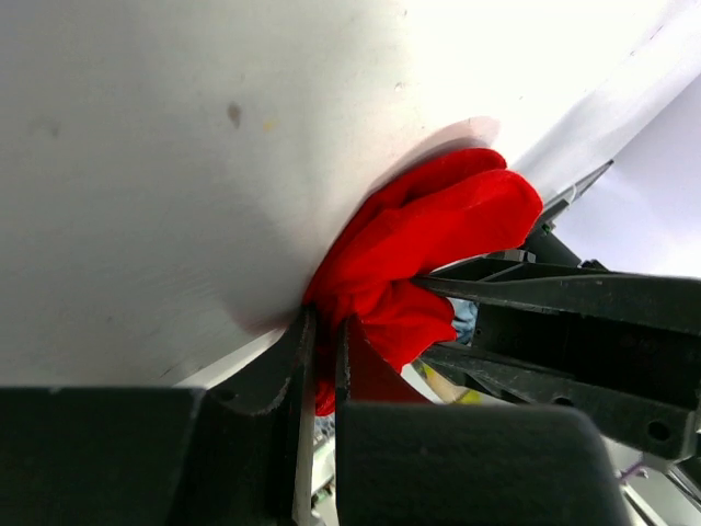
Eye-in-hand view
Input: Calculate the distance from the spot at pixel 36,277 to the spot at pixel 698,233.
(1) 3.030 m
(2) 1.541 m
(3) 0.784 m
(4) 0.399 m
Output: 3
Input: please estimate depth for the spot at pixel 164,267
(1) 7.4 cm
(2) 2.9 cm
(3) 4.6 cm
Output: 1
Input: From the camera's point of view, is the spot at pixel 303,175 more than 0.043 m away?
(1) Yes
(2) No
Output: 1
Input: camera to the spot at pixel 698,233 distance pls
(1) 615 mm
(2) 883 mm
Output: 1
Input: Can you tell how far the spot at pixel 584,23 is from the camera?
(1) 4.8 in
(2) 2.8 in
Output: 1
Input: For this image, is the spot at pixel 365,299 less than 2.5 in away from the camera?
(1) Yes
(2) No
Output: 2
